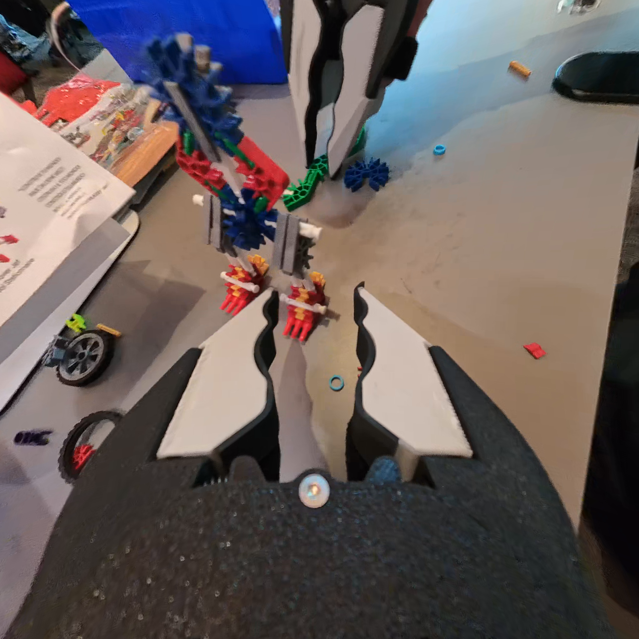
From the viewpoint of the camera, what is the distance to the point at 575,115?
0.717ft

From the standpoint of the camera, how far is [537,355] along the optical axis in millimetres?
153

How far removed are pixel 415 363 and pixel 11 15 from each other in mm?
4454

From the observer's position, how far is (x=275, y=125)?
0.957 feet

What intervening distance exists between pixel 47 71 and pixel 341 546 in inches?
173.39

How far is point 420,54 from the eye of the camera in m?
0.293

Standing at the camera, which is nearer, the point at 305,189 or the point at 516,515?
the point at 516,515

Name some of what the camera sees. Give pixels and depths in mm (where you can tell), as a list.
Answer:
- chain [304,190]
- blue snowflake connector [366,173]: 230 mm
- blue ring [336,383]
- blue bin [207,31]: 295 mm
- instruction booklet [52,207]: 140 mm

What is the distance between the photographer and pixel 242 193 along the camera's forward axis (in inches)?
4.97

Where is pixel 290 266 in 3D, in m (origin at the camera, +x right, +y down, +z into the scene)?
(-0.015, -0.027, 0.139)

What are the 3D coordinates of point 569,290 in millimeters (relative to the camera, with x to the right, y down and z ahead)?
(155, -18, 166)

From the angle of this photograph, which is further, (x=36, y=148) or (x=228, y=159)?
(x=36, y=148)

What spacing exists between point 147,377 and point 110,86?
49.0 cm

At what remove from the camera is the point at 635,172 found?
101.6cm

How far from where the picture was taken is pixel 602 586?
220mm

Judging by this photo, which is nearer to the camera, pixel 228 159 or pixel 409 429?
pixel 409 429

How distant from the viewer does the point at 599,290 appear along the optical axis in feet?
0.534

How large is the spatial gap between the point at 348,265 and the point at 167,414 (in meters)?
0.162
